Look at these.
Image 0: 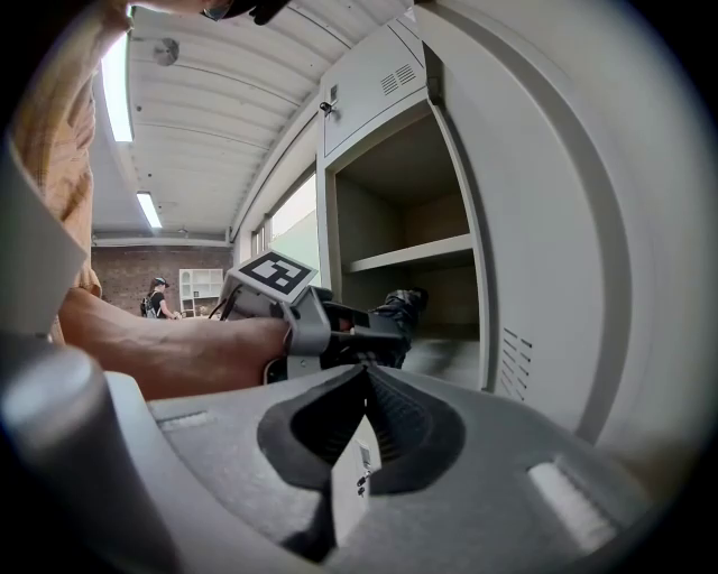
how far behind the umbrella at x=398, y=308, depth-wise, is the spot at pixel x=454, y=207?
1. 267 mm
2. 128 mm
1.
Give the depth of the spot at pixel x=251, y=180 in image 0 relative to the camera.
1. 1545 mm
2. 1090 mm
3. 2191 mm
3.
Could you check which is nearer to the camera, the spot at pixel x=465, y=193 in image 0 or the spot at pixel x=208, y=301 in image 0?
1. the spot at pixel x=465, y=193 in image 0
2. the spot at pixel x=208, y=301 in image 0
1.
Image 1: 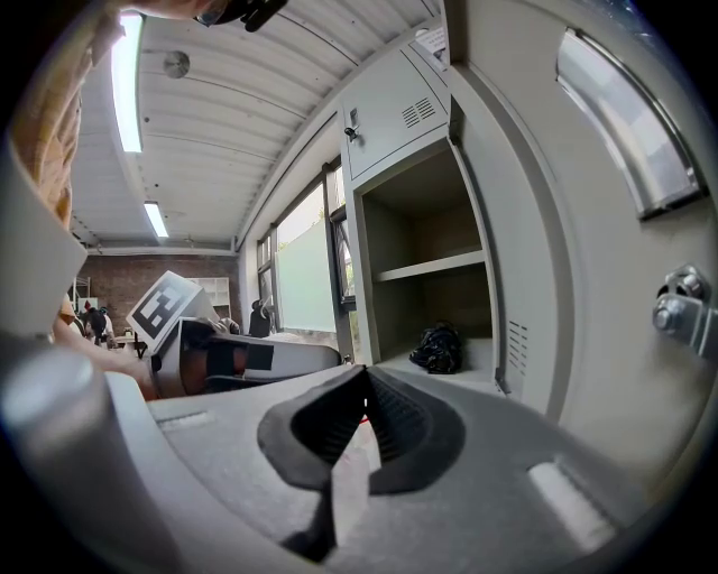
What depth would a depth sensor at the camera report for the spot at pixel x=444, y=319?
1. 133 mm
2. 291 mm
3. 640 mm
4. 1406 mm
3.
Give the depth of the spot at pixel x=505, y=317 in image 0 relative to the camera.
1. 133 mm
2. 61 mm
1.
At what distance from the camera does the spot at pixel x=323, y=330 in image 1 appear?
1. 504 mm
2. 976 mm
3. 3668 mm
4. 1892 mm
4.
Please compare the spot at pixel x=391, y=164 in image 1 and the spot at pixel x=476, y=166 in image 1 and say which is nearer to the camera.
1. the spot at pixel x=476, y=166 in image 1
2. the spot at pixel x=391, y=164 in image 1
1.
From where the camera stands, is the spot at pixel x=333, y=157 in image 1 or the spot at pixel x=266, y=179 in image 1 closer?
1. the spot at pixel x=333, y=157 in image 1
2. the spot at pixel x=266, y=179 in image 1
1.
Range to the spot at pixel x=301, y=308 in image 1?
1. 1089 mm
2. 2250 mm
2.
